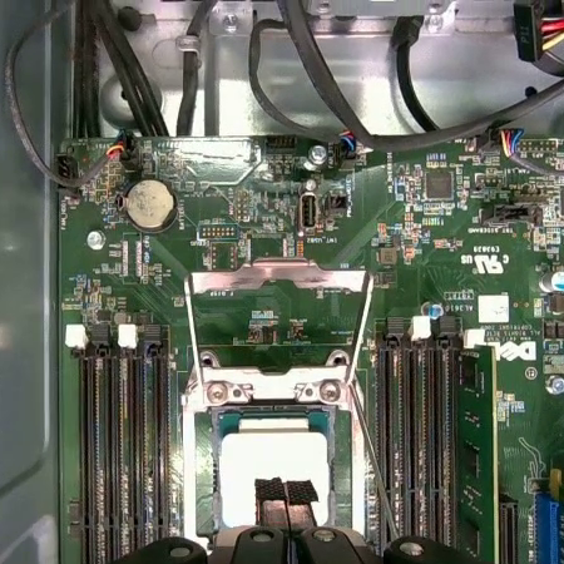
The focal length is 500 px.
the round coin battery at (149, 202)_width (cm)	2.0
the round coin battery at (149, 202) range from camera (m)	0.205
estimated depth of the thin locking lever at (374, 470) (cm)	20.5
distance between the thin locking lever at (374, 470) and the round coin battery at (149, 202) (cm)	14.5
